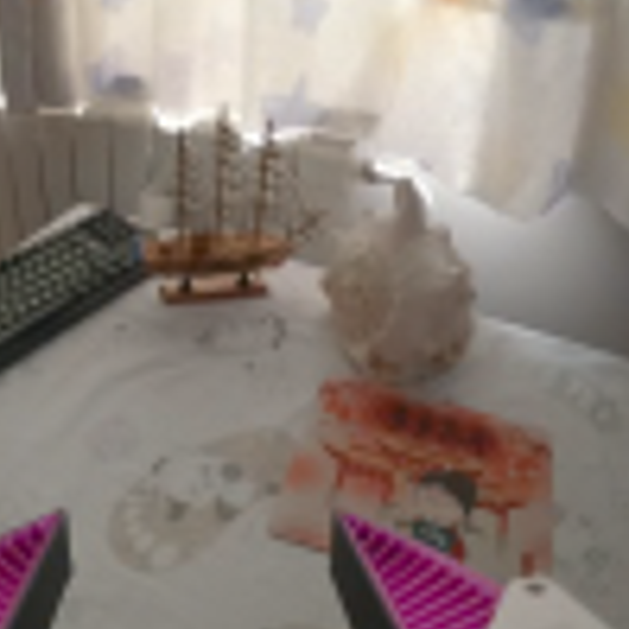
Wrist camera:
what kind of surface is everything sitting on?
it's all on a whitish tabletop or cloth with faint printed patterns.

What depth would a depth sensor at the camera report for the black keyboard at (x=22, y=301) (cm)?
53.8 centimetres

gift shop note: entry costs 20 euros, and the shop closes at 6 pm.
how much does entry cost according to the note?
entry costs 20 euros.

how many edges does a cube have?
twelve edges

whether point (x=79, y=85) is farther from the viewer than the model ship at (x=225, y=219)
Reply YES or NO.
YES

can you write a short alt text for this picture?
a blurry view of a gripper with magenta pads reaching over a pale tabletop with assorted objects near a curtain.

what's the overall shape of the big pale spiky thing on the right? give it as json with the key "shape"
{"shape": "roundish with a pointed top"}

